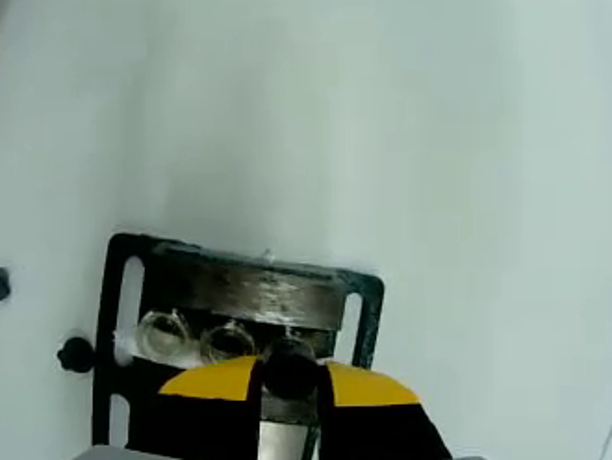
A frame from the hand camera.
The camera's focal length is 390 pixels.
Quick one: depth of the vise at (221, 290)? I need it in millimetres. Maybe 143 millimetres.
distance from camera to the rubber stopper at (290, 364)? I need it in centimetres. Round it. Maybe 12 centimetres.
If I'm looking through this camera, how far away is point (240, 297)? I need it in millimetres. Looks like 144 millimetres.
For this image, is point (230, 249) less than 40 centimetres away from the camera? yep
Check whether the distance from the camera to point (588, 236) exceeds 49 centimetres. nope
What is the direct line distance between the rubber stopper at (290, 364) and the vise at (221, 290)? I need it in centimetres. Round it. I'd say 4 centimetres.
